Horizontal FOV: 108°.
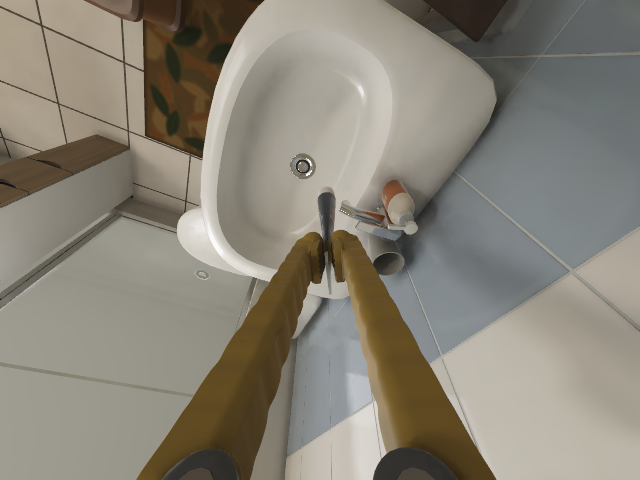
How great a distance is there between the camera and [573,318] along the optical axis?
237 mm

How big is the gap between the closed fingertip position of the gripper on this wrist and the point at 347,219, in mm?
334

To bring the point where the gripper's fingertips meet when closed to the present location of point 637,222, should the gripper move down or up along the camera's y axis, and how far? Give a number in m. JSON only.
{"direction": "up", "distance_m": 0.028}

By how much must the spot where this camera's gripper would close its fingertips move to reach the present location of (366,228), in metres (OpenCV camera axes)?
(0.081, -0.034, 0.215)

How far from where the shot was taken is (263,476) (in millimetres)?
731

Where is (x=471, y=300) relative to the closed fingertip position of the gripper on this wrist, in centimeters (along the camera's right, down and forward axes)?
(21.6, 7.7, 11.4)

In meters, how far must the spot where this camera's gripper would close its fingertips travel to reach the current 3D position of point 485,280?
0.257

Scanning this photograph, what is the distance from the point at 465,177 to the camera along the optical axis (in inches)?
17.40

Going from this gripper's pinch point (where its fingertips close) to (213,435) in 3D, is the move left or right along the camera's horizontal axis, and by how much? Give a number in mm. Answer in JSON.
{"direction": "left", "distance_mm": 36}

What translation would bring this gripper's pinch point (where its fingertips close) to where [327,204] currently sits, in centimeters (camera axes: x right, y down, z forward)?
(0.1, -5.6, 5.5)

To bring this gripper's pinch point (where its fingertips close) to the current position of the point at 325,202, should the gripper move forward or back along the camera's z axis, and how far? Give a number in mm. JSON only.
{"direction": "forward", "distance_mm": 59}

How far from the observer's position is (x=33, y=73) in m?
1.062

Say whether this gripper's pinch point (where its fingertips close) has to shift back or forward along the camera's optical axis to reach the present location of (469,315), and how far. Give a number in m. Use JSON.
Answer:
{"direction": "forward", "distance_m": 0.109}

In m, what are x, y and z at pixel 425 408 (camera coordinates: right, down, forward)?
(0.028, 0.045, 0.063)

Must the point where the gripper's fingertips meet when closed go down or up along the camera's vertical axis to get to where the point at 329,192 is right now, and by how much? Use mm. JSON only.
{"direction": "up", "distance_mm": 77}

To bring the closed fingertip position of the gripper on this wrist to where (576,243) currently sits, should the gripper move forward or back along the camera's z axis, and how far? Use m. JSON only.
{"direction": "forward", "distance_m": 0.021}

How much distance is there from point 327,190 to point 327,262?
158mm

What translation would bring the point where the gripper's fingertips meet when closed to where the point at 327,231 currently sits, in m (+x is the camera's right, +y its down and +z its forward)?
(0.000, -0.021, 0.002)
